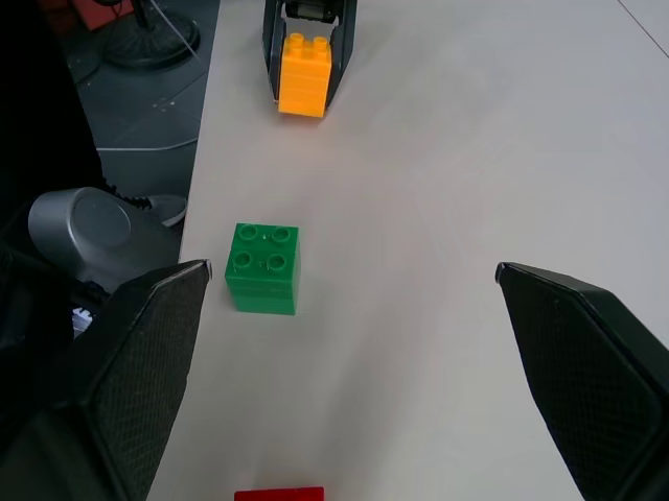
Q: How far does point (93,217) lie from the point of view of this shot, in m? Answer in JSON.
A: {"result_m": 0.366}
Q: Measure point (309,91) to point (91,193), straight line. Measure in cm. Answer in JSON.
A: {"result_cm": 23.8}
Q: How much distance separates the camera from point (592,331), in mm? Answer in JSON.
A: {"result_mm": 65}
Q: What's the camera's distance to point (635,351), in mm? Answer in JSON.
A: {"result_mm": 59}
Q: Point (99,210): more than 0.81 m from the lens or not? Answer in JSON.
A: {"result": false}
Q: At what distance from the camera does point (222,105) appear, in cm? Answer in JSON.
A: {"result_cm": 31.2}
